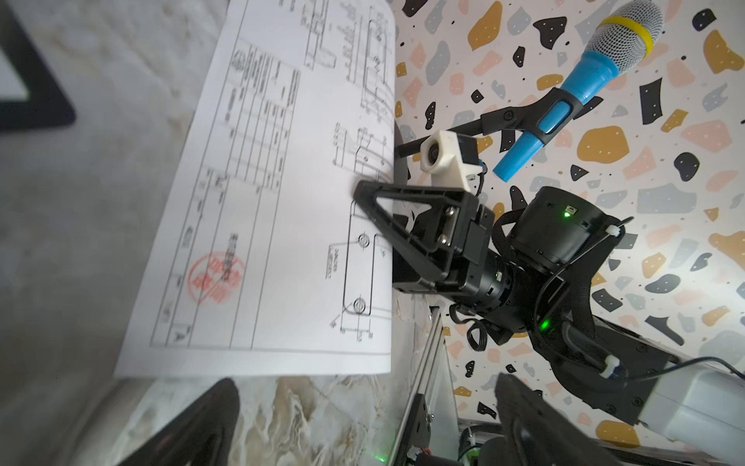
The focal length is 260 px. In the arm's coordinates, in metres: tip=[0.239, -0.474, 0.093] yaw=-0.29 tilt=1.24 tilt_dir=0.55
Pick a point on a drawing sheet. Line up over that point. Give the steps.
Drawing sheet: at (265, 295)
Going straight down, the gripper lands at: (254, 384)
Gap right in the image ≈ 0.000 m
Gap up in the image ≈ 0.038 m
Image right, in the arm's axes = (cos(yaw), sin(yaw)) = (cos(-0.29), sin(-0.29)) = (0.958, -0.286)
Image up, in the arm's axes = (-sin(yaw), cos(yaw)) = (0.286, 0.958)
Move = gap right × image right + gap up × image up = 0.000 × (0.958, -0.286) + 0.038 × (0.286, 0.958) = (0.011, 0.036) m
Goal = tip + move = (0.239, -0.474) + (0.011, 0.036) = (0.250, -0.438) m
Length of the move = √(0.011² + 0.036²) = 0.038 m
Lined up before the move (within 0.02 m)? 0.038 ≥ 0.02, so no
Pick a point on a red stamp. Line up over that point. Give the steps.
Red stamp: at (215, 275)
Going straight down, the gripper lands at: (254, 384)
Gap right in the image ≈ -0.019 m
Gap up in the image ≈ 0.044 m
Image right, in the arm's axes = (cos(yaw), sin(yaw)) = (cos(-0.29), sin(-0.29)) = (0.958, -0.286)
Image up, in the arm's axes = (-sin(yaw), cos(yaw)) = (0.286, 0.958)
Move = gap right × image right + gap up × image up = -0.019 × (0.958, -0.286) + 0.044 × (0.286, 0.958) = (-0.006, 0.048) m
Goal = tip + move = (0.239, -0.474) + (-0.006, 0.048) = (0.233, -0.426) m
Length of the move = √((-0.006)² + 0.048²) = 0.048 m
Lined up before the move (within 0.02 m)? 0.048 ≥ 0.02, so no
